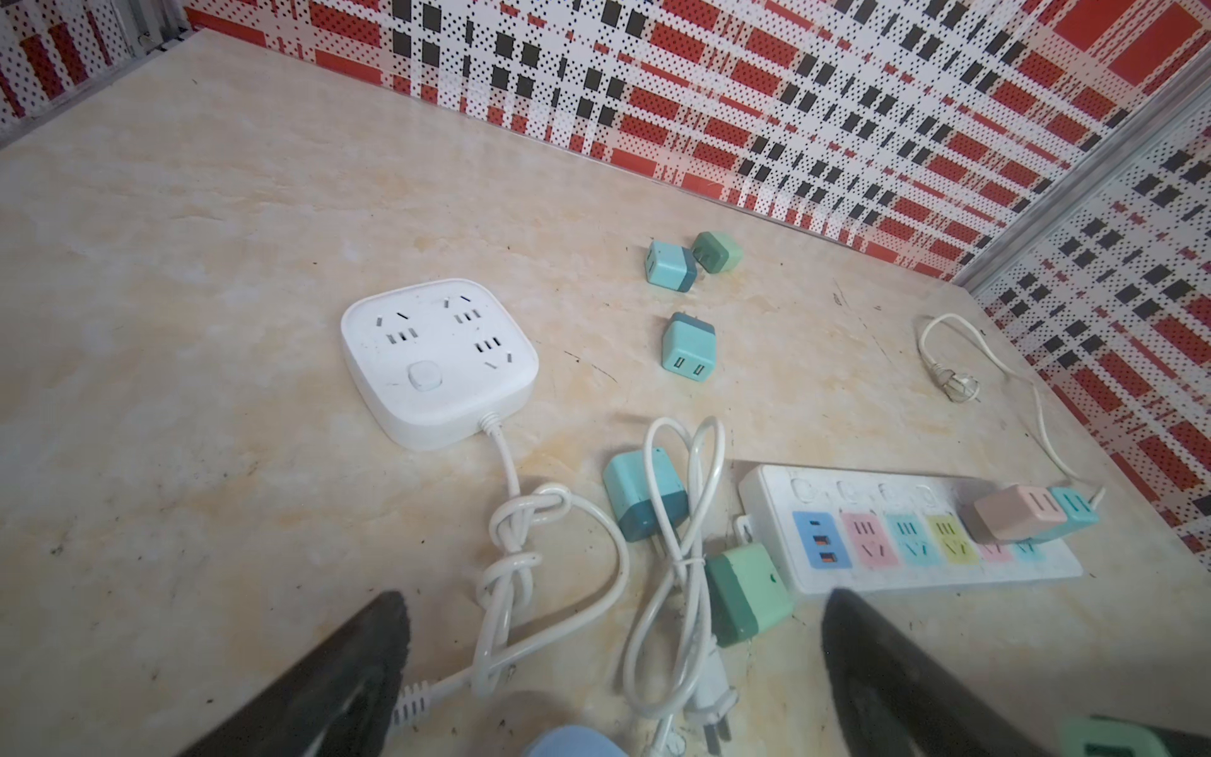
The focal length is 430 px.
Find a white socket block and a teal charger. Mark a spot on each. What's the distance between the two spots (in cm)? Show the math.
White socket block: at (439, 353), depth ≈ 25.3 cm
Teal charger: at (632, 506), depth ≈ 24.5 cm
Gap across the image ≈ 14.1 cm
Depth gap = 25.3 − 24.5 = 0.8 cm
Total distance = √(gap across the image² + depth gap²) = √(14.1² + 0.8²) = 14.1 cm
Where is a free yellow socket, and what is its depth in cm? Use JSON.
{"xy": [960, 553], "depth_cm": 31.0}
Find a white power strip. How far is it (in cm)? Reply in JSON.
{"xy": [855, 529], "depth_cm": 28.7}
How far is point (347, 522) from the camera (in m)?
0.21
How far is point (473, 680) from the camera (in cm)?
17.2
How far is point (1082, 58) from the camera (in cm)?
55.9
